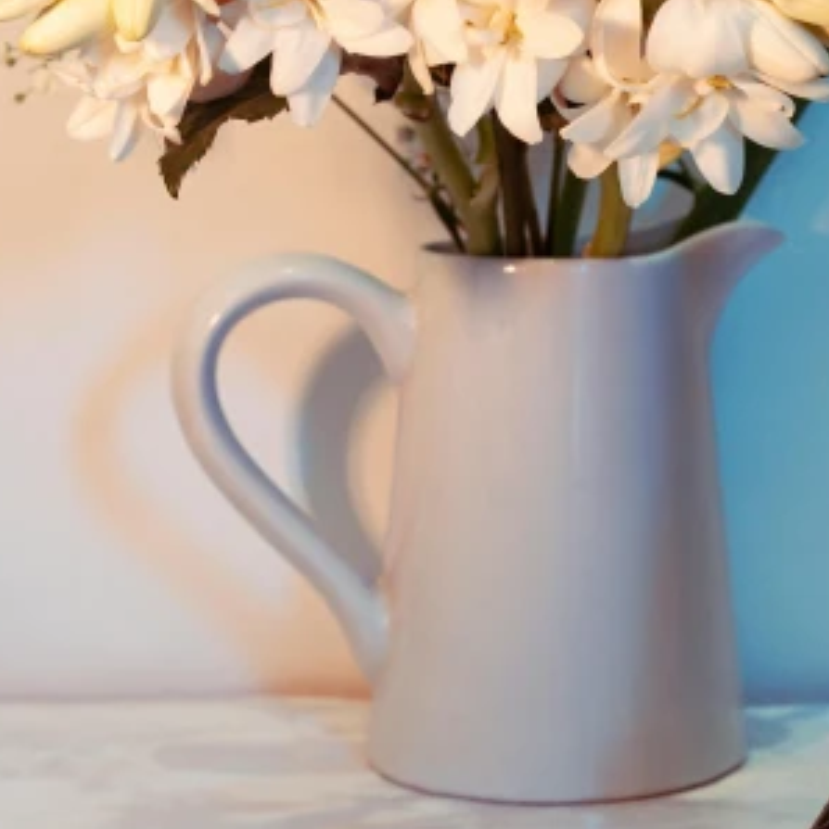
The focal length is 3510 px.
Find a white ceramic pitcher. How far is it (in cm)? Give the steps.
Position in the image: (521, 513)
Endpoints: (438, 251), (616, 797)
Apparent span = √((616 − 438)² + (797 − 251)²) = 574 px
Actual span ≈ 11.0 cm
Depth = focal length × actual span ÷ apparent span = 3510 × 11.0 ÷ 574 = 67.3 cm
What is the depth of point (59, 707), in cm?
74.7
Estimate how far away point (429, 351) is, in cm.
68.1
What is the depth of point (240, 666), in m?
0.757
